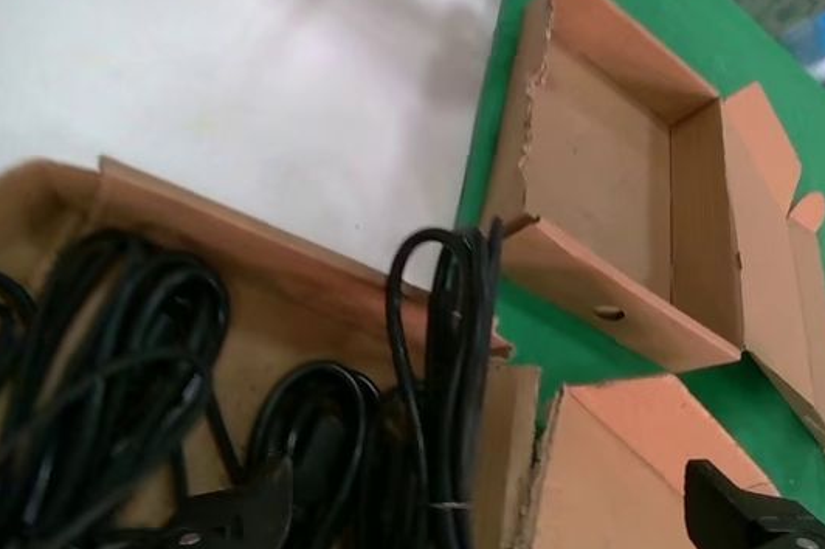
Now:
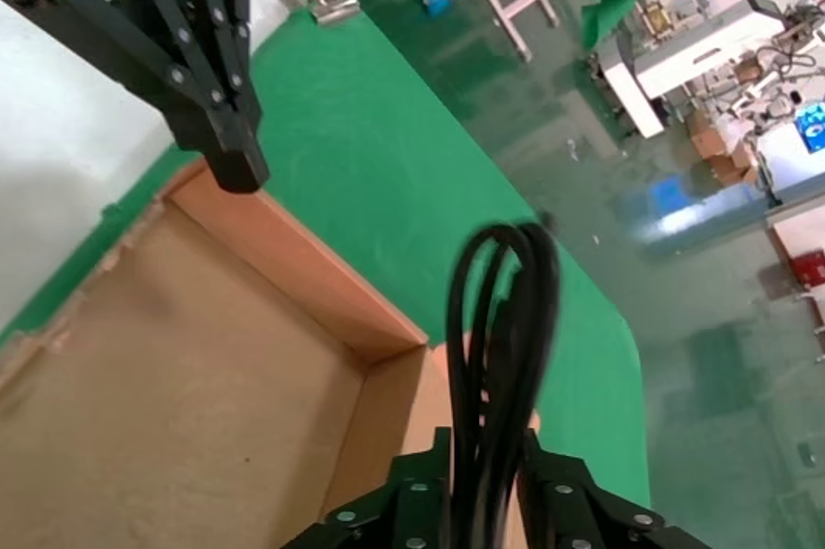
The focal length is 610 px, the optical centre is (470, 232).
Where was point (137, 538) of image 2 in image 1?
[587, 213]
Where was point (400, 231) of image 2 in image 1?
[661, 34]
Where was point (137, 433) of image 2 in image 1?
[566, 156]
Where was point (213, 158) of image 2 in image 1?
out of view
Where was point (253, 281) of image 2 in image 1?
[590, 68]
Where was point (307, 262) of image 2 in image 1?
[631, 44]
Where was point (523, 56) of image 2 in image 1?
out of view
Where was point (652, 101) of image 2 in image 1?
out of view
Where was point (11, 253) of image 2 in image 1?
[464, 56]
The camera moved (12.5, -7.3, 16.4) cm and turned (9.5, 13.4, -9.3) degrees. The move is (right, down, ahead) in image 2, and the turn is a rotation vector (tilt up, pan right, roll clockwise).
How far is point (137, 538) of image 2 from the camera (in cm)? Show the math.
Match in image 1: (587, 213)
Lens distortion: small
Without the rotation = (587, 213) rotated by (-9.5, -13.4, 9.3) degrees = (437, 322)
Shift in x = 437 - 137 = 300 px
Pixels from centre = 437 - 470 = -33 px
Depth = (focal length * move right - pixels from centre * move ahead) / shift = (610 * 12.5 - (-33) * 16.4) / 300 = (7625 - (-541.2)) / 300 = 8166.2 / 300 = 27.2 cm
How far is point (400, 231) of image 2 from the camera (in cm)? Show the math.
Match in image 1: (661, 34)
Lens distortion: small
Without the rotation = (661, 34) rotated by (-9.5, -13.4, 9.3) degrees = (528, 167)
Shift in x = 528 - 400 = 128 px
Pixels from centre = 528 - 470 = 58 px
Depth = (focal length * move right - pixels from centre * move ahead) / shift = (610 * 12.5 - 58 * 16.4) / 128 = (7625 - 951.2) / 128 = 6673.8 / 128 = 52.1 cm
